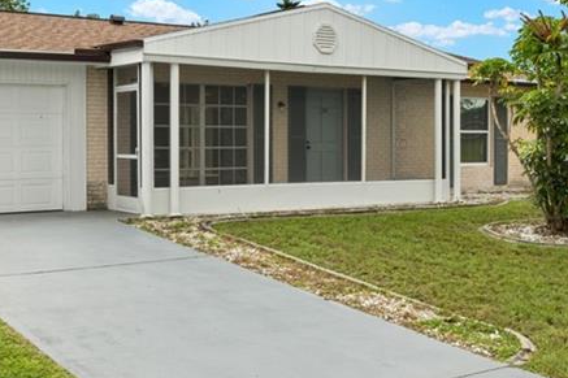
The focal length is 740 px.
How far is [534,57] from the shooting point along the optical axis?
10.5m

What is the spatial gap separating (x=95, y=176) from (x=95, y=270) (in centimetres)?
525

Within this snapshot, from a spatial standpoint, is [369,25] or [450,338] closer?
[450,338]

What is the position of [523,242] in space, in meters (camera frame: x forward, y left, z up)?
(10.23, -3.35, -0.74)

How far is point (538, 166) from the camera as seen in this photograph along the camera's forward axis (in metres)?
10.6

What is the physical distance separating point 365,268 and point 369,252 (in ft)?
2.87

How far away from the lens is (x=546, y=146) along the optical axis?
10.6 meters

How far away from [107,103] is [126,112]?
0.67 m

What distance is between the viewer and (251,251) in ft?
30.8

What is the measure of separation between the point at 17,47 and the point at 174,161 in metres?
3.32

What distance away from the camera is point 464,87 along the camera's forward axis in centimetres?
1720

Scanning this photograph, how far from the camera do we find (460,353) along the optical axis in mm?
5642

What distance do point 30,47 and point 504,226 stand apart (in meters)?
8.31

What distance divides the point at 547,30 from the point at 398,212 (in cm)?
441

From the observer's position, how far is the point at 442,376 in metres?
5.13

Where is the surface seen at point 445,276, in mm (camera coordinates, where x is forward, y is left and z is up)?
(8105, -1781, -947)

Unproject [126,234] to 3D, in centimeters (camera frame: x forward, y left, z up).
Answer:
(1039, 215, -61)

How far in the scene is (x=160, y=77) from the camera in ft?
42.6

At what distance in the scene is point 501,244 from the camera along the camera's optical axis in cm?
999
